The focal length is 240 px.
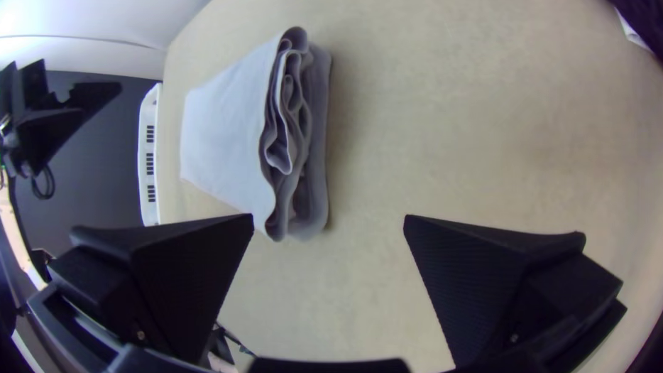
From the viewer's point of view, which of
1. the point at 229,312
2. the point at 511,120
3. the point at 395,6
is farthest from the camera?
the point at 229,312

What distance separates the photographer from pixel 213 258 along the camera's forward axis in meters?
0.073

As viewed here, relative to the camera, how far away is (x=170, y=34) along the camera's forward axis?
0.678m

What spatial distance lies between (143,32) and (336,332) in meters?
1.141

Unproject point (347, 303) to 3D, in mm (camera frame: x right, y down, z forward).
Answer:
(17, 128, 244)

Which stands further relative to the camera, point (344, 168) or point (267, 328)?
point (267, 328)

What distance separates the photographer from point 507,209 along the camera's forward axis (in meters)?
0.147

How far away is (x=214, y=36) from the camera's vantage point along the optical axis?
0.366 m

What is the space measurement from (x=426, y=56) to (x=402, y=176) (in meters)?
0.103

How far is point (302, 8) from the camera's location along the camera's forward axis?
23.7 cm

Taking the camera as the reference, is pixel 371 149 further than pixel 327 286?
No

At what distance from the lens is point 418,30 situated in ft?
0.549

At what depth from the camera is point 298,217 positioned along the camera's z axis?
0.813ft

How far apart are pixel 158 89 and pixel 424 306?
0.851m

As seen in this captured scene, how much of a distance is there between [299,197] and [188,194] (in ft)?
1.178

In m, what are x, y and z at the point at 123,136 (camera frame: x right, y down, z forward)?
(-1.352, -0.272, 1.124)

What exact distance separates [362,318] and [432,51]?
0.266 m

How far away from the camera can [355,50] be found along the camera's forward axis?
0.205 metres

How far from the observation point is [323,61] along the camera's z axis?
0.724 feet

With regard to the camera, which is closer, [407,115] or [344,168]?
[407,115]

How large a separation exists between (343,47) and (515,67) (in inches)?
6.39

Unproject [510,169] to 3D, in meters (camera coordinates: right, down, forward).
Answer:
(0.131, -0.008, 0.144)

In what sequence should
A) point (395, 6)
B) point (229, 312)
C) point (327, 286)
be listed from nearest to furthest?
point (395, 6), point (327, 286), point (229, 312)
